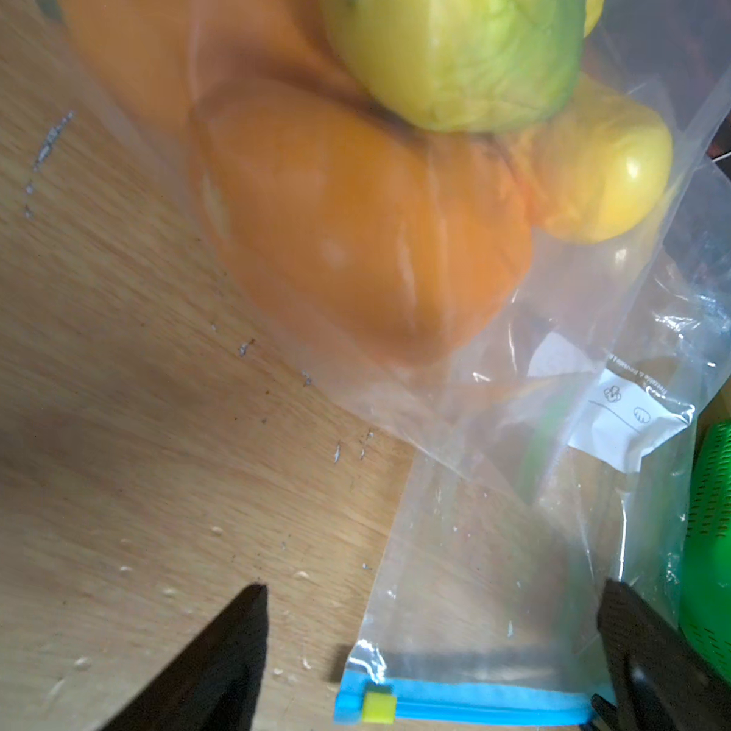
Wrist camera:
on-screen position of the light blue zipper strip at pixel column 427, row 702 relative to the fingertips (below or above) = below
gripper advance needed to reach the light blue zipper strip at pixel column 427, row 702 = 0.037 m
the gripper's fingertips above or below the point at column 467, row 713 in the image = above
